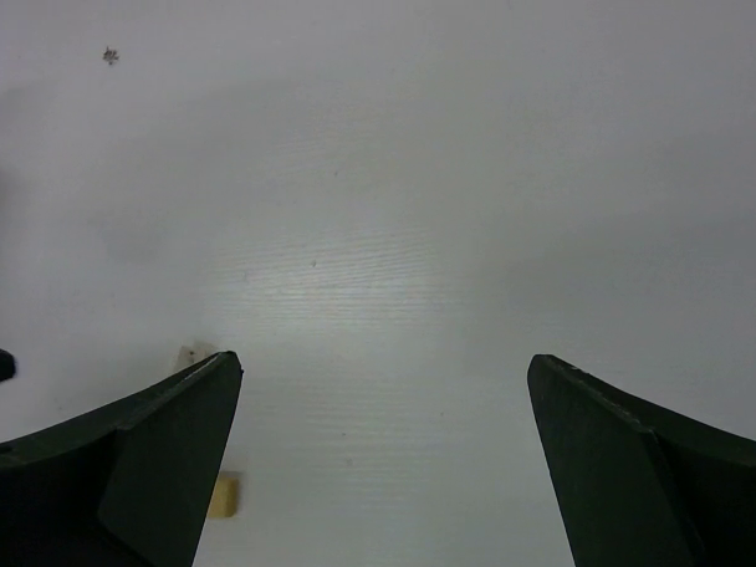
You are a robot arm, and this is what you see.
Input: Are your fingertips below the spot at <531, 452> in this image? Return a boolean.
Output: False
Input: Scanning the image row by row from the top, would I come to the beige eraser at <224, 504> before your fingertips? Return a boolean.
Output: False
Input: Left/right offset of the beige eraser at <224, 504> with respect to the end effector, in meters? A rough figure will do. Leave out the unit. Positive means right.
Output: -0.09
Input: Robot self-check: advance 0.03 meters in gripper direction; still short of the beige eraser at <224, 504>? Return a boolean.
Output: False
